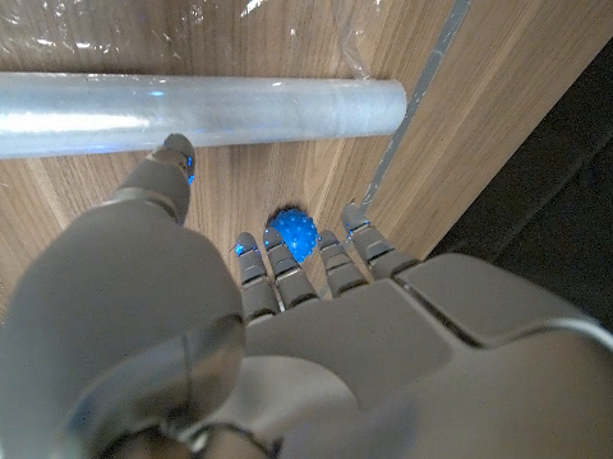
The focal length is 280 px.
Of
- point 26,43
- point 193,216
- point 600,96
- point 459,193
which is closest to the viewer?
point 26,43

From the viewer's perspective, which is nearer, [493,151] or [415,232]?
[493,151]

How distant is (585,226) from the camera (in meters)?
0.449

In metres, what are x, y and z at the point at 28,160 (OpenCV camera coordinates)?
(-0.210, -0.049, 0.189)

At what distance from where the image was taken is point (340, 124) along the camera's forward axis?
0.245 m

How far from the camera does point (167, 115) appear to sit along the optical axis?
0.179 metres

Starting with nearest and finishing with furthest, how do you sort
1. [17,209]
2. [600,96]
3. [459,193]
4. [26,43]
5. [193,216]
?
[26,43], [17,209], [193,216], [600,96], [459,193]

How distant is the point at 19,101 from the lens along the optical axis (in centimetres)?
13.7

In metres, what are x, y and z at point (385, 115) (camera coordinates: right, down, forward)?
(0.065, -0.091, 0.260)

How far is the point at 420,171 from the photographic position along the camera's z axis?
16.94 inches

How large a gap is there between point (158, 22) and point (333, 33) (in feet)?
0.437

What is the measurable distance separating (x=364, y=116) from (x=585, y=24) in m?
0.301

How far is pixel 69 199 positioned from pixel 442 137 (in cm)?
42.2

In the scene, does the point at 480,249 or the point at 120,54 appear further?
the point at 480,249

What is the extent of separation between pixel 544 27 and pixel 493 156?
0.571 ft

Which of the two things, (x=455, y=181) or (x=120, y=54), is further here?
(x=455, y=181)

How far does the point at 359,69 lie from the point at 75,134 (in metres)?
0.218

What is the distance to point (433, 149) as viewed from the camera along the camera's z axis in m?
0.406

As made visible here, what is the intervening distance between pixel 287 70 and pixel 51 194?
8.69 inches

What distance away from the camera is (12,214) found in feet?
0.685

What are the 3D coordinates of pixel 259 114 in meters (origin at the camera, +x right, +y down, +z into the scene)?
(-0.036, -0.078, 0.209)

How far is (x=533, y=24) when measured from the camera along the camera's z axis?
0.329 meters

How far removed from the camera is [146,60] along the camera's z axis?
0.186 meters
